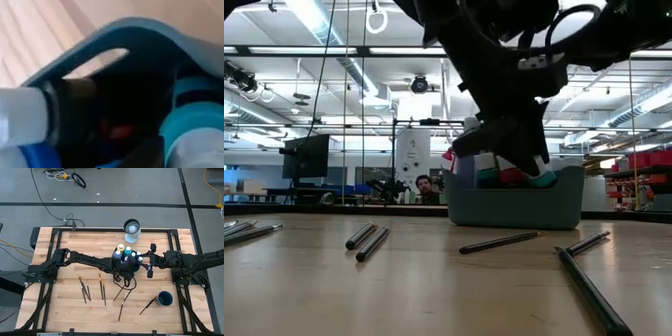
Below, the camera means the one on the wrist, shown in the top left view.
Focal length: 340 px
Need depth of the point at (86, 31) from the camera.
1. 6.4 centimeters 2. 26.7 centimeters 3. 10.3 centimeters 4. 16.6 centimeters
2
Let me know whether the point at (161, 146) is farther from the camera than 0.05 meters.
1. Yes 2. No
1
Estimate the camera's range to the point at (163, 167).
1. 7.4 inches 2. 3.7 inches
2
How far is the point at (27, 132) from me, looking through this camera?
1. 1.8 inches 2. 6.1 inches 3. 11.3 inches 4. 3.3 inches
2
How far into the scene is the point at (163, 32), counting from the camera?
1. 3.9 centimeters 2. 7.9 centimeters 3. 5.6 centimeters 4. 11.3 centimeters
4
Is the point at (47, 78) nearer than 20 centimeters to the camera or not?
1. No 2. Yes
2
